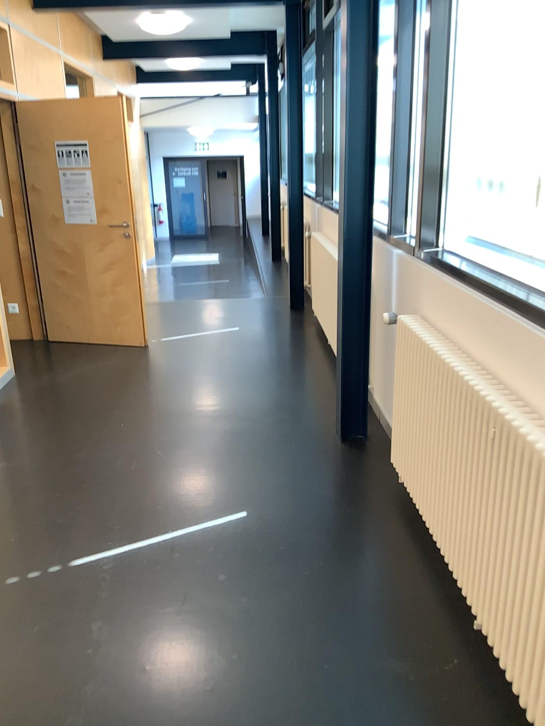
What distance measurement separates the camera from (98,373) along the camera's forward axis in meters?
4.75

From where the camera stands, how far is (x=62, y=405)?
4.14m

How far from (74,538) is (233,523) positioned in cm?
68

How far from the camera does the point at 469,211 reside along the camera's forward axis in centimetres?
282

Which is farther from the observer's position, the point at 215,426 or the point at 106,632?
the point at 215,426

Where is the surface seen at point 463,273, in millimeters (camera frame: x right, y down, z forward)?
(703, -331, 2303)

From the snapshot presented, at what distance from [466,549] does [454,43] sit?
2054 mm

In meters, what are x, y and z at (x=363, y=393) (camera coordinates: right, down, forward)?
(0.55, 0.19, 3.83)

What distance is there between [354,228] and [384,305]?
25.0 inches

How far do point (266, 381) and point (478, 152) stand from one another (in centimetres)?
222

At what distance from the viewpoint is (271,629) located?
85.0 inches

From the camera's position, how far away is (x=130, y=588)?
7.81ft

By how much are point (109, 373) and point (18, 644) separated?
9.17 ft

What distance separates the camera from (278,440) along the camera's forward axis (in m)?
3.57

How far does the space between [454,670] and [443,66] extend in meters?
2.35

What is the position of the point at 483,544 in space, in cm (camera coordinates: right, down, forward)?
(64, 55, 192)

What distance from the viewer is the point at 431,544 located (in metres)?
2.59

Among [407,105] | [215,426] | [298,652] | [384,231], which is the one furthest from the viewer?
[215,426]

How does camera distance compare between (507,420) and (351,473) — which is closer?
(507,420)

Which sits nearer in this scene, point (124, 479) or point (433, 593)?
point (433, 593)

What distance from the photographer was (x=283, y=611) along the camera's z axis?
2.24 metres

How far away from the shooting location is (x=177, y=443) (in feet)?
11.7

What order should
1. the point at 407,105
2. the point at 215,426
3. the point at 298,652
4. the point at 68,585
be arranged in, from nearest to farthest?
the point at 298,652 < the point at 68,585 < the point at 407,105 < the point at 215,426
